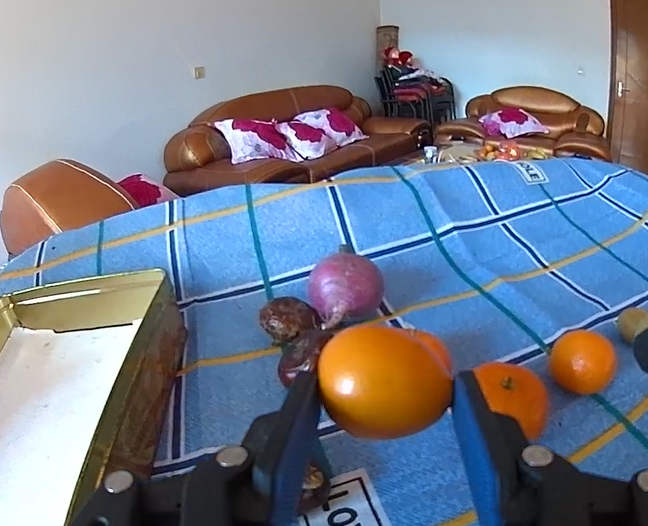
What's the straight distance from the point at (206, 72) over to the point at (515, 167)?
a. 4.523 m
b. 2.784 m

b

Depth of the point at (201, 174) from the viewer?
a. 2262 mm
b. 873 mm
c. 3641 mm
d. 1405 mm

a

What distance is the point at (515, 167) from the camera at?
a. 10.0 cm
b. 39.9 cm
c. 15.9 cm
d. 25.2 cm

b

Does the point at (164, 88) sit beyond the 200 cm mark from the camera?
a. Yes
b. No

a

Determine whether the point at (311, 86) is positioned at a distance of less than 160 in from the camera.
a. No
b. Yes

b

